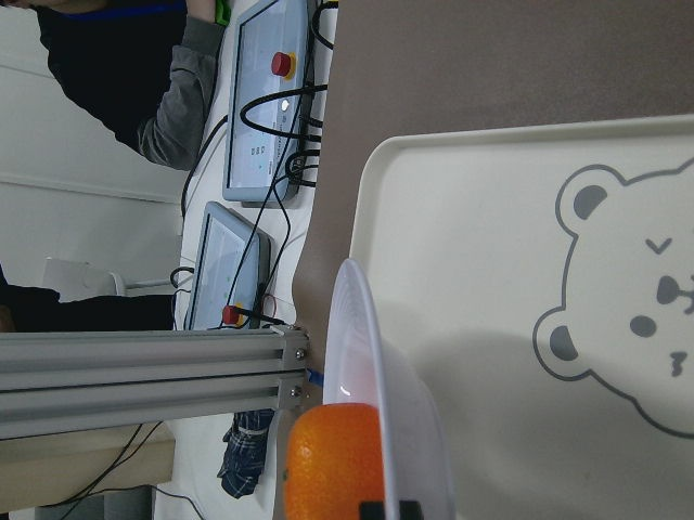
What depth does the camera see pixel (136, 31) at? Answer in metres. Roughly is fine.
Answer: 0.98 metres
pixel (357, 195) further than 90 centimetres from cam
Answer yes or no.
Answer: no
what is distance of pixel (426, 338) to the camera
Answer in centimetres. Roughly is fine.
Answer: 32 centimetres
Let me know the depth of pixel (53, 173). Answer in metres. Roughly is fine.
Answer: 1.96 metres
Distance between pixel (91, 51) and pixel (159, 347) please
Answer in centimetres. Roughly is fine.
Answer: 84 centimetres
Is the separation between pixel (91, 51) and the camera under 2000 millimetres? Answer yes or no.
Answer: yes
